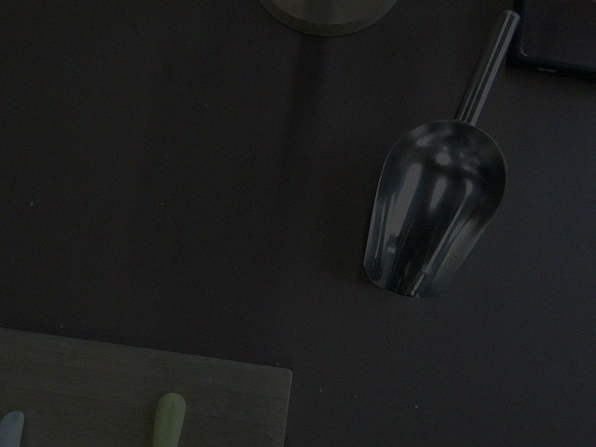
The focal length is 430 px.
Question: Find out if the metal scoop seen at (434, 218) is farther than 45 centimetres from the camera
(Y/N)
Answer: N

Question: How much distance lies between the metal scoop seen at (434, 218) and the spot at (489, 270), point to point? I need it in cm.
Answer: 7.3 centimetres

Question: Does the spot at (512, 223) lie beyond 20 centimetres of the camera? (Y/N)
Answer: Y

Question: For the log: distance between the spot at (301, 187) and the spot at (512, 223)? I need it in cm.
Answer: 18.6 centimetres

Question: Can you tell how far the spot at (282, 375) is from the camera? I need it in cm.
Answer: 34.8 centimetres

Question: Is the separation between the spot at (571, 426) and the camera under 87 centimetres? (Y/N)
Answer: Y

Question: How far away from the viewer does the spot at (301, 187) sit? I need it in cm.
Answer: 37.7 centimetres

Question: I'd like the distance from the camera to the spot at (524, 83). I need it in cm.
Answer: 38.4 centimetres

